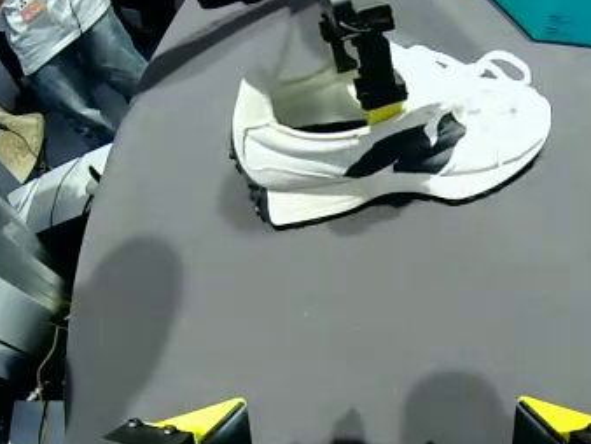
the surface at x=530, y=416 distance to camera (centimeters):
7.4
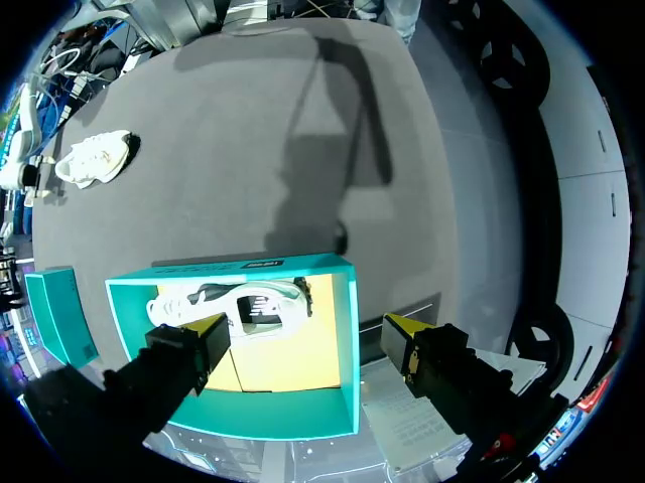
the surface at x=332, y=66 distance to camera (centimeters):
34.6
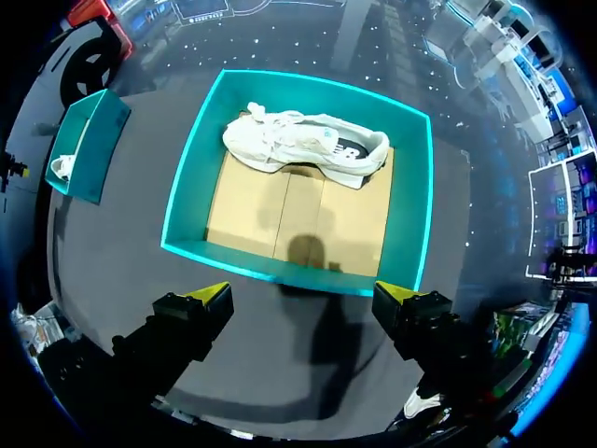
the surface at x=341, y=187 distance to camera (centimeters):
38.0
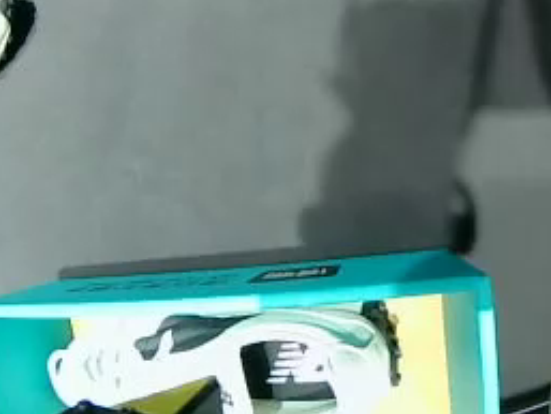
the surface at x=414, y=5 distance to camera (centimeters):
34.3
